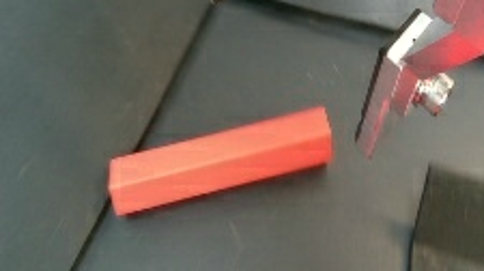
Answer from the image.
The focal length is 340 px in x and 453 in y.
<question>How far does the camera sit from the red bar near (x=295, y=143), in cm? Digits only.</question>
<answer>22.9</answer>
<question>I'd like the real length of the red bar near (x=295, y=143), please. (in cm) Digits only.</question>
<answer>14.7</answer>
